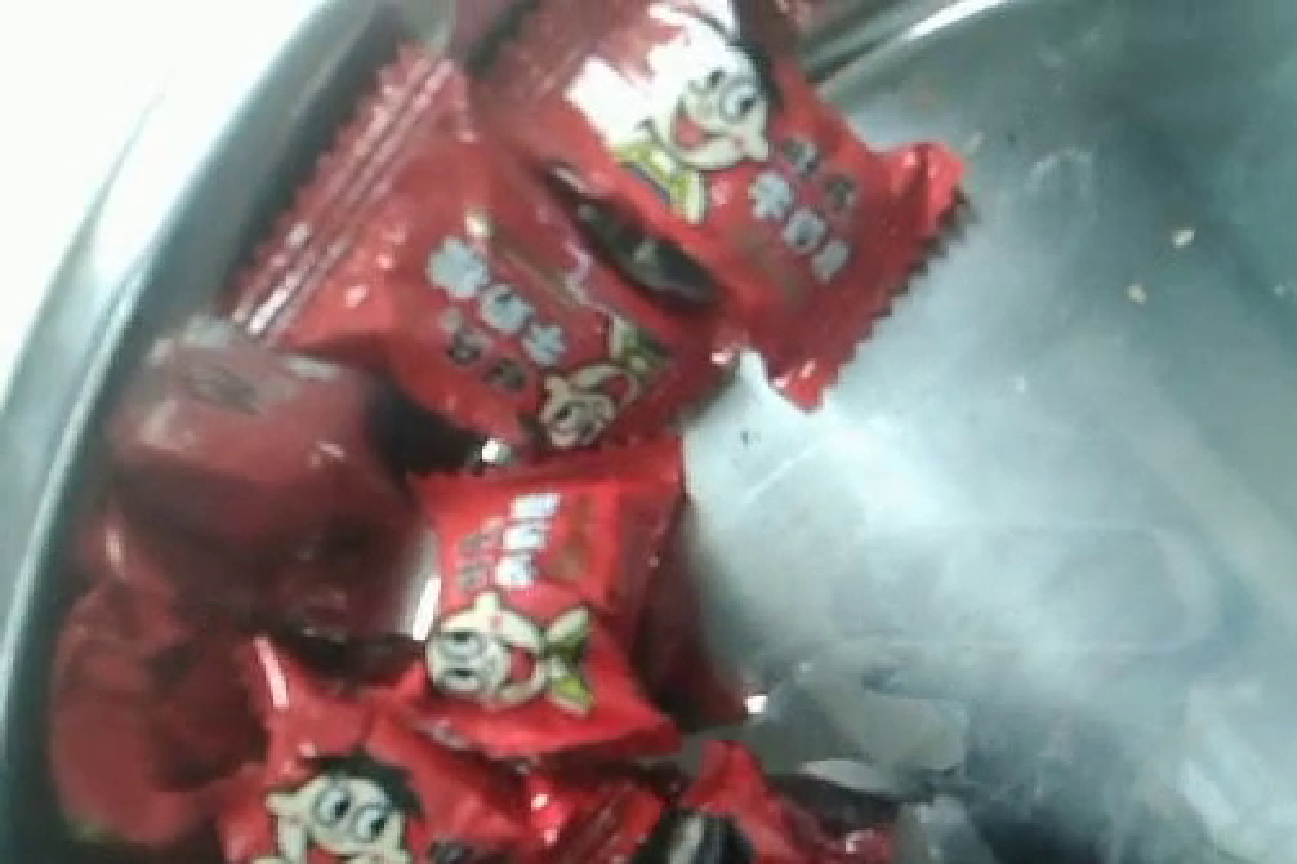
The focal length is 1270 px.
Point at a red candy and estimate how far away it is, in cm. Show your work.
Pixel: (426, 266)
Edge pixels: (318, 174), (672, 425)
Size in the image = sqrt((672 - 318)**2 + (425 - 174)**2) = 434 px
True size ~ 3.8 cm
Depth = focal length * true size / size in the image = 1270 * 3.8 / 434 = 11.1 cm
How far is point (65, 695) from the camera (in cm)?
10.7
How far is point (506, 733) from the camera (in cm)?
11.2
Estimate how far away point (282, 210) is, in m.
0.103
